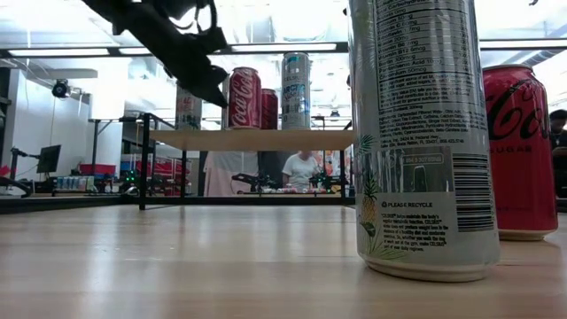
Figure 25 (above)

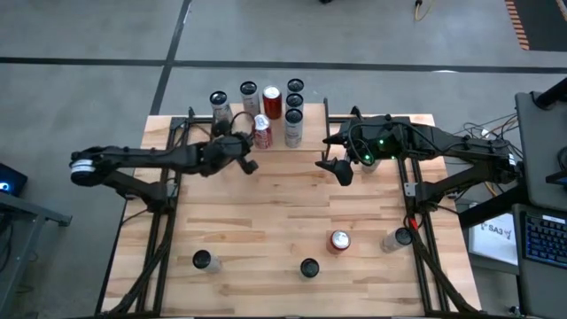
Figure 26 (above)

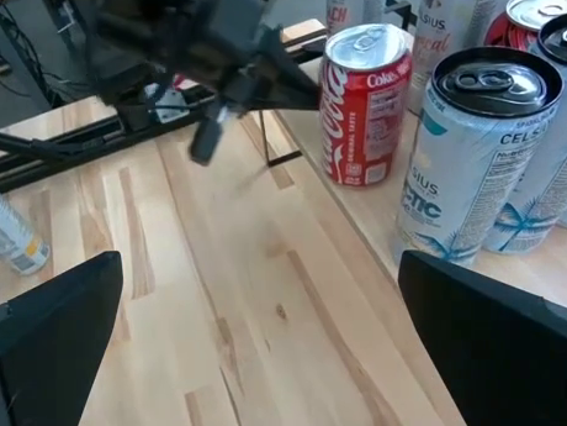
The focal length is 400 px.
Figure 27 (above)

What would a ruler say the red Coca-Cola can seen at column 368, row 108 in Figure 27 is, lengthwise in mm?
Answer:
Roughly 129 millimetres at its longest.
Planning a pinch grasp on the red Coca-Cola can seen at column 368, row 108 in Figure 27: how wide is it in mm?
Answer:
60 millimetres or so.
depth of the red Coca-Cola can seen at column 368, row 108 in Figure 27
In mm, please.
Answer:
About 284 millimetres from the camera.
